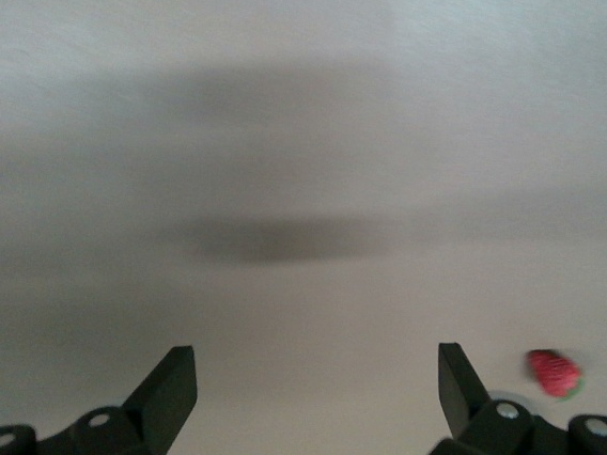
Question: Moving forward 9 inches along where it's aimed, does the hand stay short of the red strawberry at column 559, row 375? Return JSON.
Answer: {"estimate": false}

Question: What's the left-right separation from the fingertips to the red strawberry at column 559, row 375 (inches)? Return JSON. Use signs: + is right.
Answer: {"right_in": 6.7}

